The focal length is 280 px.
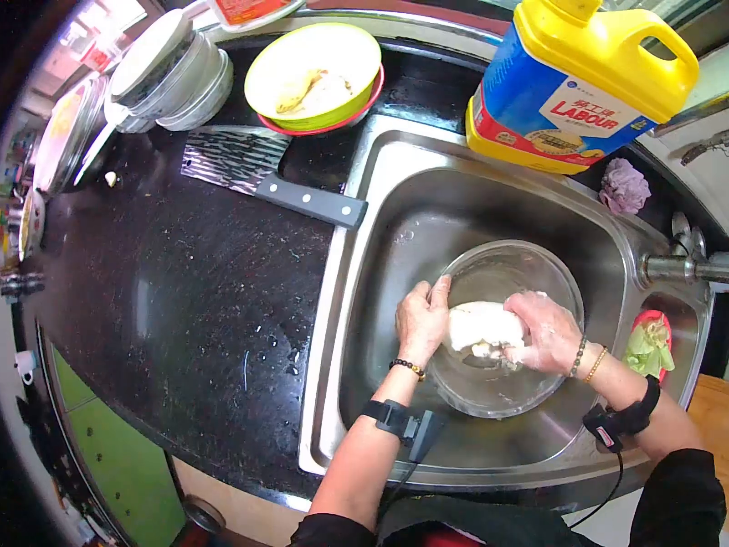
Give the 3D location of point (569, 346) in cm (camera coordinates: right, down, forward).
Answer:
(21.5, 7.7, 23.1)

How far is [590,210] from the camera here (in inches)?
10.57

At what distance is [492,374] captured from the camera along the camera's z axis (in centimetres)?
45.3

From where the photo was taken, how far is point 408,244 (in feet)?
1.53

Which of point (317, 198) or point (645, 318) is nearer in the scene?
point (317, 198)

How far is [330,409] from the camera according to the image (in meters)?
0.30

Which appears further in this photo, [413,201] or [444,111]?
[413,201]

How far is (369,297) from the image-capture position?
0.47m

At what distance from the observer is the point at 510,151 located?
237mm

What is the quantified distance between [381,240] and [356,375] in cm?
23.3

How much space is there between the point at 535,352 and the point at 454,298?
250 millimetres

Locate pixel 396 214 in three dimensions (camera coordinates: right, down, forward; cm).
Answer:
(5.1, -9.8, 45.6)

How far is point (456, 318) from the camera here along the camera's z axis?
351 mm

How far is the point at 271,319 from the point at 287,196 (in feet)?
0.42

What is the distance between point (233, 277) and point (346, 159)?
17.5 cm

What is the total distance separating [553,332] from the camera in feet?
0.81

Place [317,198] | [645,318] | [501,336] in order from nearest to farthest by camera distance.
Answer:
[317,198]
[501,336]
[645,318]

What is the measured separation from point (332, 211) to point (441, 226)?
0.872 feet

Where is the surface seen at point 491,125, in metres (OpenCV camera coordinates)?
(0.107, -0.134, 0.204)

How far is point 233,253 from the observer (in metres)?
0.29

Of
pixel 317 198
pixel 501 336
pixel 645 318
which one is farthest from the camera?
pixel 645 318

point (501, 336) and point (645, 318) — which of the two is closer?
point (501, 336)

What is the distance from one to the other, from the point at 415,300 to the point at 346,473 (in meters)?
0.23
